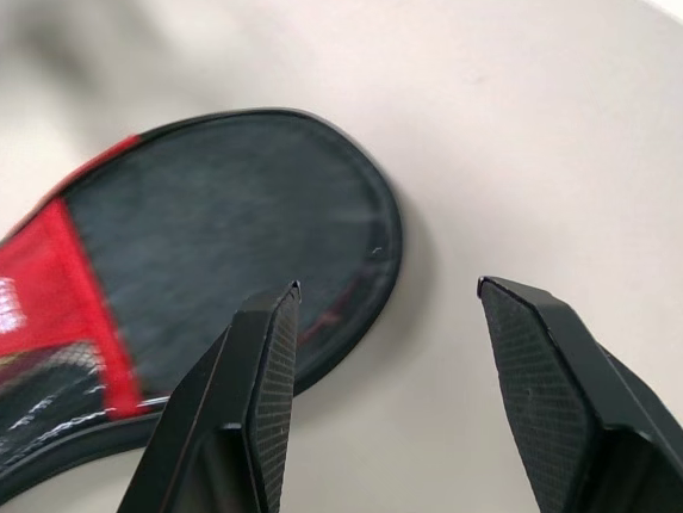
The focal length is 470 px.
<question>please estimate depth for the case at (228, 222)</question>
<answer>20.9 cm</answer>
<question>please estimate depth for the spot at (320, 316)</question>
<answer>18.4 cm</answer>
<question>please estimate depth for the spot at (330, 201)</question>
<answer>21.2 cm</answer>
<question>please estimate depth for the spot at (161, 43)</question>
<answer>29.3 cm</answer>
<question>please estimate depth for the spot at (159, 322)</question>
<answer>18.8 cm</answer>
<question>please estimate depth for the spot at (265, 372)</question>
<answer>6.9 cm</answer>
